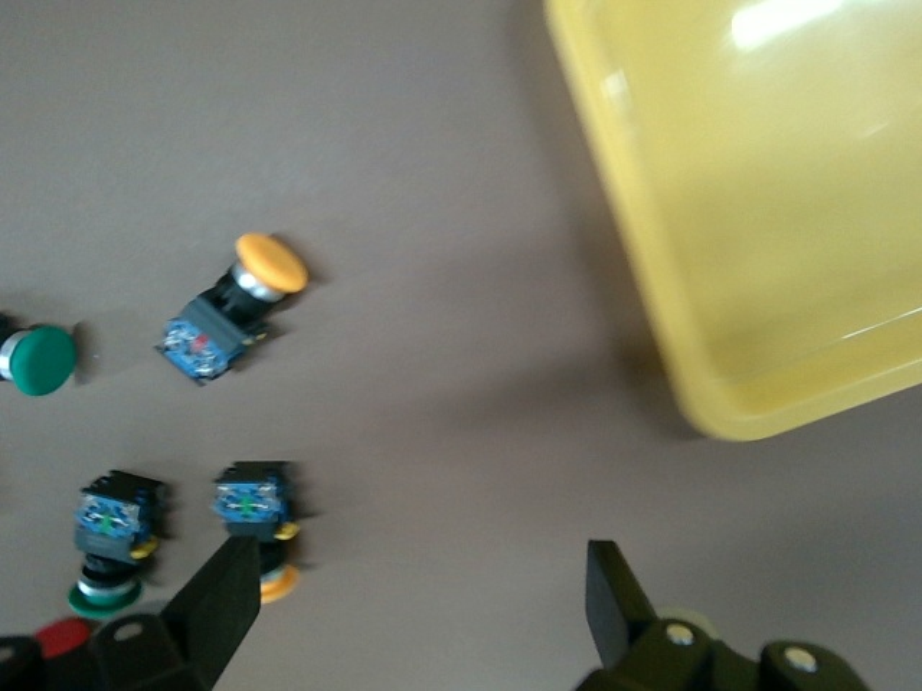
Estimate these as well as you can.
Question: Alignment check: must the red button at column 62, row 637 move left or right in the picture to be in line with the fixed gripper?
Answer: Right.

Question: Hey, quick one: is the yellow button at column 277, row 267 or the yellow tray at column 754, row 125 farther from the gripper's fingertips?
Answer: The yellow tray.

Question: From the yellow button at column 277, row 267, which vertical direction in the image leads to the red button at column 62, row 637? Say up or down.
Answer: Down.

